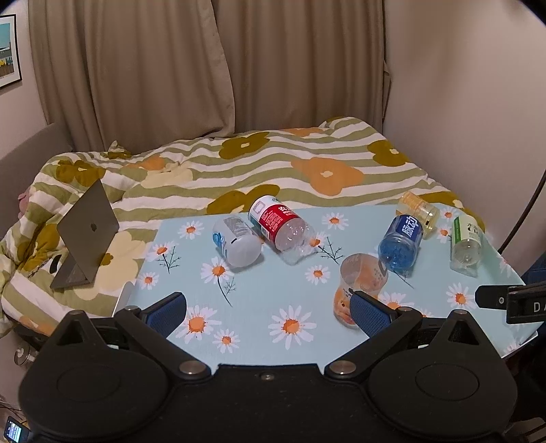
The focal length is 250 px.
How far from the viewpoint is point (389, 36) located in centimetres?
99.6

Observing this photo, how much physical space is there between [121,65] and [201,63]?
518mm

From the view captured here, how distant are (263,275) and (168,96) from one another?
1.330 metres

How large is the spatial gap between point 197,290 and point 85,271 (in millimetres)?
463

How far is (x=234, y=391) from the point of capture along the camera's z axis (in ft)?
0.173

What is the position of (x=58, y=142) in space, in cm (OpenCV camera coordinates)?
(-132.2, -59.1, 111.9)

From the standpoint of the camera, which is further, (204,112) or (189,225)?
(204,112)

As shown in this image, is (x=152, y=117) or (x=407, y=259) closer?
(x=407, y=259)

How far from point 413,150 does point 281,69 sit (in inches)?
34.31

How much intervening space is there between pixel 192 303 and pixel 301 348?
173 millimetres

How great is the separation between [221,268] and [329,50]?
1466 millimetres

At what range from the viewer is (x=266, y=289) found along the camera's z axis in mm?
375

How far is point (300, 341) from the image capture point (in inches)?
12.07

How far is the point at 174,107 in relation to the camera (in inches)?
50.39

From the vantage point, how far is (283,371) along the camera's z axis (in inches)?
2.40

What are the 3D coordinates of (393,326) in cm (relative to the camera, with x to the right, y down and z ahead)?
(4.5, 3.3, 8.0)

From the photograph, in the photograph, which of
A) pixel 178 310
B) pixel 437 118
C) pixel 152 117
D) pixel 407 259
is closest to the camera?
pixel 178 310

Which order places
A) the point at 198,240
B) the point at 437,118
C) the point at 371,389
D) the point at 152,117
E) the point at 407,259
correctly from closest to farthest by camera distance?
the point at 371,389, the point at 407,259, the point at 198,240, the point at 437,118, the point at 152,117

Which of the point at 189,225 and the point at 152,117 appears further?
the point at 152,117

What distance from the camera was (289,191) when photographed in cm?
82.9

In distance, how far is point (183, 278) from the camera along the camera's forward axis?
1.304 feet

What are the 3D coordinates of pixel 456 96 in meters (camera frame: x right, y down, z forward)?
(0.805, -0.598, 0.734)

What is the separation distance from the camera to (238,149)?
1.199m
